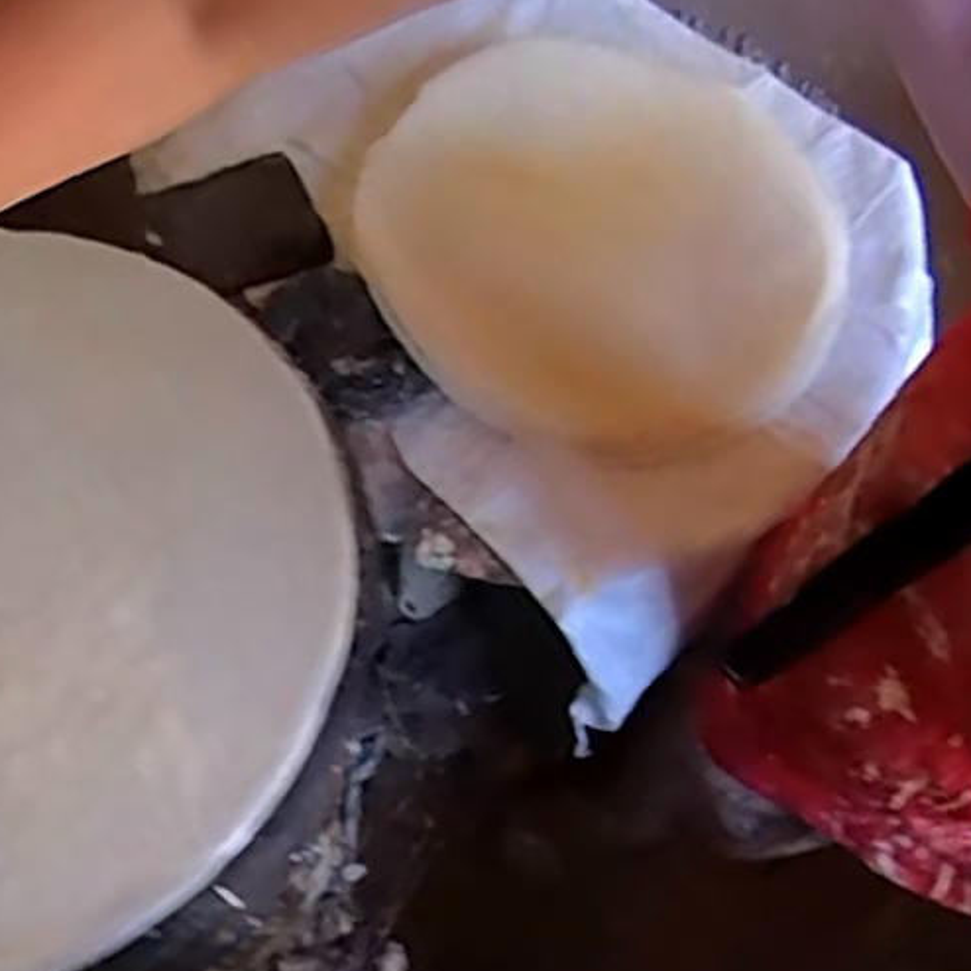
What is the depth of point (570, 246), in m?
0.850
